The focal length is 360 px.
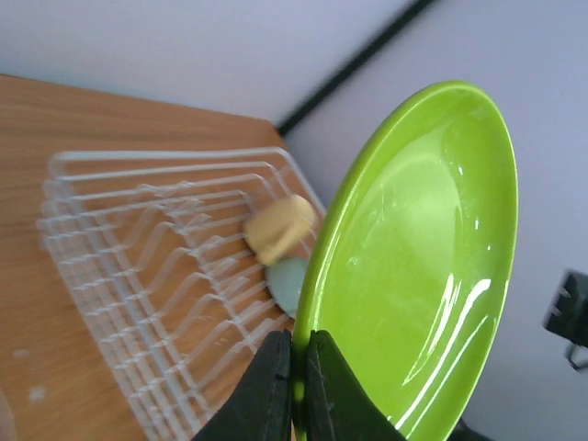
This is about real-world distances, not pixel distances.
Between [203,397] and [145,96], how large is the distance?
0.497m

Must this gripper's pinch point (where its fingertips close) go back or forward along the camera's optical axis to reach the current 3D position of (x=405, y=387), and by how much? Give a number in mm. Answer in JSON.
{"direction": "forward", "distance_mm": 64}

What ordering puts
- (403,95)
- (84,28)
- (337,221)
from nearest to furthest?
(337,221) → (84,28) → (403,95)

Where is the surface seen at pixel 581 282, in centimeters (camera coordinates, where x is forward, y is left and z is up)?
(35.3, -28.8, -6.1)

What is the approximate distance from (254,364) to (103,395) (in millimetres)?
350

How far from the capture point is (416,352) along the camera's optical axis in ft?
0.537

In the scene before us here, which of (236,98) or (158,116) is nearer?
(158,116)

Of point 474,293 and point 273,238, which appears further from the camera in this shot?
point 273,238

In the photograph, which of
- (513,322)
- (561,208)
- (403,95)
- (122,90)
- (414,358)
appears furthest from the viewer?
(403,95)

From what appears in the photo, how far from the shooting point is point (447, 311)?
179mm

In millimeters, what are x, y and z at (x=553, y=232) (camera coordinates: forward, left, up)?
(701, -517, -22)

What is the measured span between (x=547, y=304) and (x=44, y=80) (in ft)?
3.154

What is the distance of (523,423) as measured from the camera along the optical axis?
0.762m

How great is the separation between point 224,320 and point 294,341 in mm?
436

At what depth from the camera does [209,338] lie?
462 mm

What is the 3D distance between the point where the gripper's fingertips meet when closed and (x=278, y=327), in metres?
0.487

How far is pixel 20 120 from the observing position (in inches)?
17.00

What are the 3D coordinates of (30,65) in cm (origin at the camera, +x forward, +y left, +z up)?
(46.8, 34.3, 20.5)

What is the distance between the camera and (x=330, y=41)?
2.490ft

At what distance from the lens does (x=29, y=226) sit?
0.376 meters

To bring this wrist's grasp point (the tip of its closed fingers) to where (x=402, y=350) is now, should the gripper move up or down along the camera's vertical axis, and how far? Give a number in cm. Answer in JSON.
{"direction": "down", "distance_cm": 2.2}

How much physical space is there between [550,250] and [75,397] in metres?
0.814

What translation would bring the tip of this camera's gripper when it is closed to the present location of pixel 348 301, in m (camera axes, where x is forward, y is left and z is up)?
(0.034, -0.019, 0.006)

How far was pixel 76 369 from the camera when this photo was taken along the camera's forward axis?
1.110 feet

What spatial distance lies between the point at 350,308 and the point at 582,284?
0.349 meters

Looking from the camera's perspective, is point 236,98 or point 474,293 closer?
point 474,293

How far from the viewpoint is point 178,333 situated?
43.4 cm
